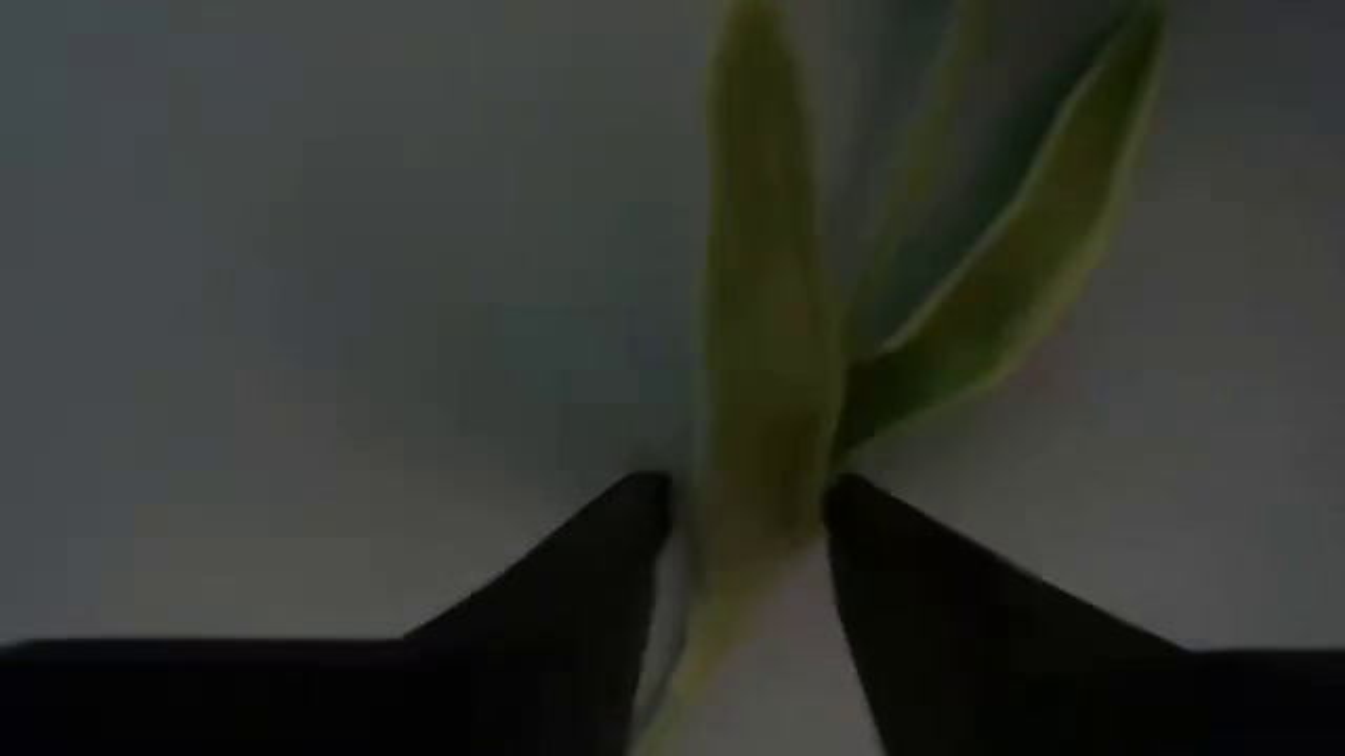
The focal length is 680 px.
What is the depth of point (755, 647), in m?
0.108
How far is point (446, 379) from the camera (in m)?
0.094
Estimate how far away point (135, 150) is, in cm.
8.1
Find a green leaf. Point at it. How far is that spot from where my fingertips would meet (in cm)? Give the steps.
Where the fingertips would meet: at (745, 497), depth: about 10.9 cm
Green leaf: at (1001, 301), depth: about 8.8 cm
Ahead = object depth - fingertip depth = 8.8 - 10.9 = -2.1 cm
Right of the fingertips: about 3.1 cm
Down from the fingertips: about -2.9 cm
Distance = sqrt(ahead^2 + right^2 + down^2) = sqrt((-2.1)^2 + 3.1^2 + (-2.9)^2) = 4.7 cm
